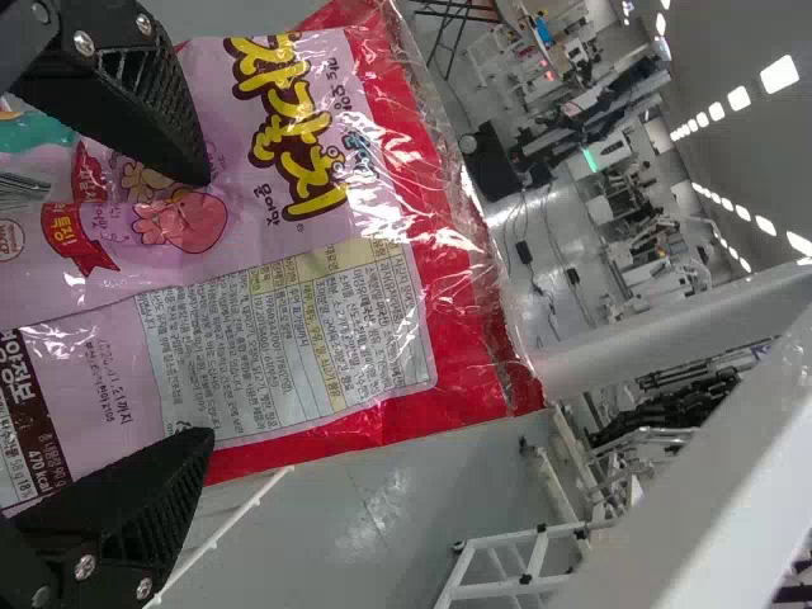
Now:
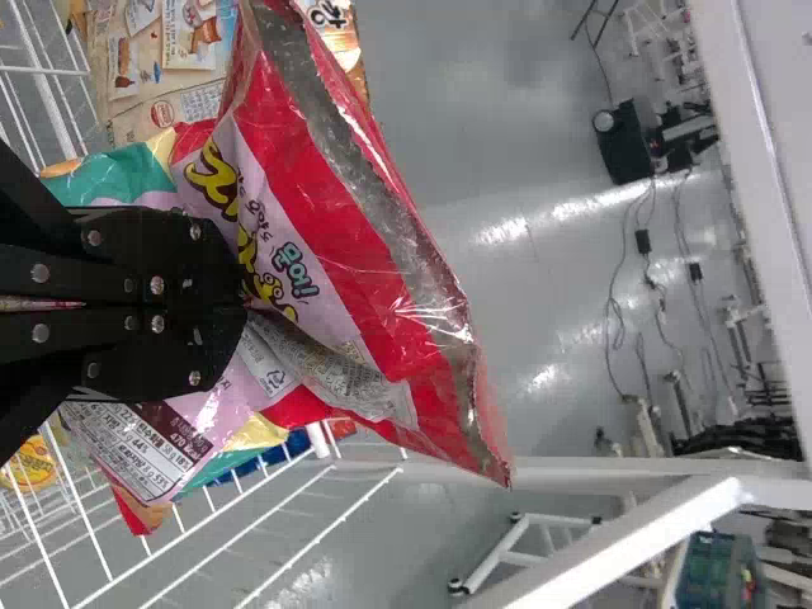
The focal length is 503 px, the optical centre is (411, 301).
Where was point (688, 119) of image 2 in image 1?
[542, 134]
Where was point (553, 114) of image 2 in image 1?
hidden
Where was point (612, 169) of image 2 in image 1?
[483, 188]
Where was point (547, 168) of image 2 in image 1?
hidden
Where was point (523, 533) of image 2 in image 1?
[470, 562]
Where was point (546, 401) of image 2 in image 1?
hidden
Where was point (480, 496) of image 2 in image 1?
[417, 534]
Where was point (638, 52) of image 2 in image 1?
[486, 84]
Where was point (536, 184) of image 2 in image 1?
hidden
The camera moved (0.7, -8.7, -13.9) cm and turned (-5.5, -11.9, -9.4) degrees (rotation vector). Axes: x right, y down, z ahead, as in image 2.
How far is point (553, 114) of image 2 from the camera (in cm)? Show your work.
Same point in image 1: hidden, so can't triangulate
Depth by eye ≈ 345.1 cm
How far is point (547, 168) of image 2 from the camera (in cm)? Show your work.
Same point in image 1: hidden, so can't triangulate
Depth by eye ≈ 323.8 cm
